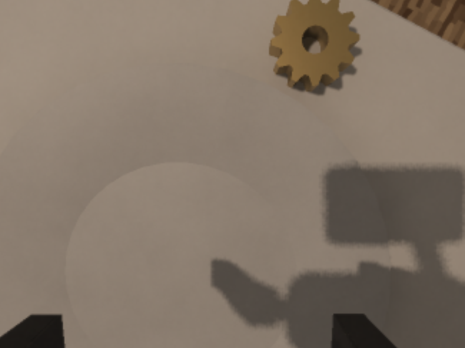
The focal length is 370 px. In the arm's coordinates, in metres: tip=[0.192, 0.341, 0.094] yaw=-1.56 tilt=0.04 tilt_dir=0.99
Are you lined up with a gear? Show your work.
Gear: at (319, 29)
Where the gripper would land: (222, 239)
Error right in the picture ≈ 0.054 m
Error up in the picture ≈ 0.119 m
Picture right, in the arm's axes = (cos(yaw), sin(yaw)) = (cos(-1.56), sin(-1.56)) = (0.011, -1.000)
Picture up, in the arm's axes = (-sin(yaw), cos(yaw)) = (1.000, 0.011)
Move = error right * picture right + error up * picture up = 0.054 * (0.011, -1.000) + 0.119 * (1.000, 0.011) = (0.120, -0.053) m
Target = tip + move = (0.192, 0.341) + (0.120, -0.053) = (0.312, 0.288) m
Distance to move = sqrt(0.120^2 + (-0.053)^2) = 0.131 m
Lined up (within 0.02 m)? 0.131 >= 0.02, so no
